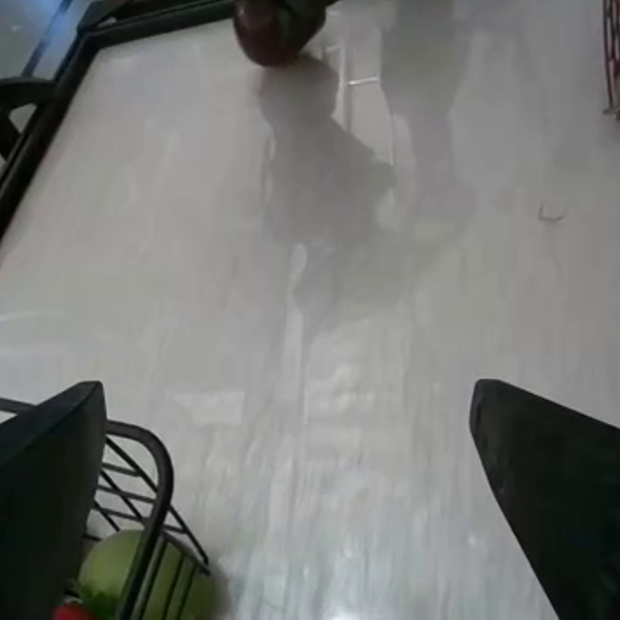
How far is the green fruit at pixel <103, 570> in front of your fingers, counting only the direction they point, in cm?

10.4 centimeters or so.

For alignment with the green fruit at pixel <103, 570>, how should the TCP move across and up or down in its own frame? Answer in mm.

Move the gripper 71 millimeters to the left and 143 millimeters down.

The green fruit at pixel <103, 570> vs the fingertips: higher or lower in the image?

In the image, the green fruit at pixel <103, 570> appears lower than the fingertips.

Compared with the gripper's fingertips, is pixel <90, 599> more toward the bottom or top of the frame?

Pixel <90, 599> is nearer the bottom of the frame than the gripper's fingertips.

